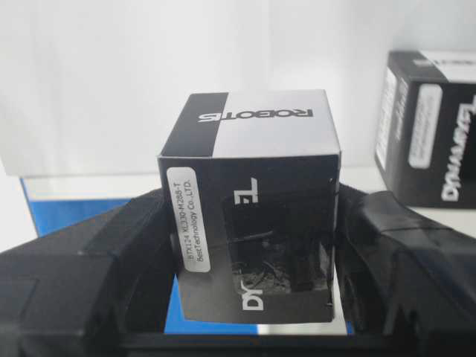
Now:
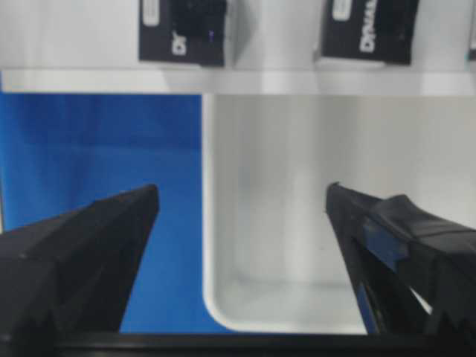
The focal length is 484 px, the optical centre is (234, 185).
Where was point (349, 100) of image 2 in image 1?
hidden
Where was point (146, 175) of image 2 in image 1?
hidden
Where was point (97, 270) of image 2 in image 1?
on the gripper
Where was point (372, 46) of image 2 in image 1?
[456, 195]
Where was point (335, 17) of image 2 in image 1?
[412, 164]
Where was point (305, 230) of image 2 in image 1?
hidden
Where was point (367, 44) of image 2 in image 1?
[450, 193]
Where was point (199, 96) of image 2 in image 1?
hidden
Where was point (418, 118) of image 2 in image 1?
out of view
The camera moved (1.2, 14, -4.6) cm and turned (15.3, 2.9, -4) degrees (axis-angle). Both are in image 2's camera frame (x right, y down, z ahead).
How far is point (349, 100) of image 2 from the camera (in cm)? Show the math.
Same point in image 1: hidden, so can't triangulate
Depth by eye ~ 39.0 cm
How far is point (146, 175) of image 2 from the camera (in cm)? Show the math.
Same point in image 1: hidden, so can't triangulate
Depth by eye ~ 41.5 cm
